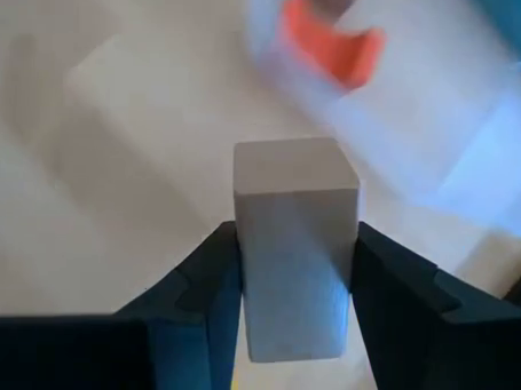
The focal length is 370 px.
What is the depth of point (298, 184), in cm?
8.9
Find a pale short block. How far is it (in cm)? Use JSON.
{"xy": [293, 244], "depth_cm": 9.1}
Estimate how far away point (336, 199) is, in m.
0.09
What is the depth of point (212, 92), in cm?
23.1
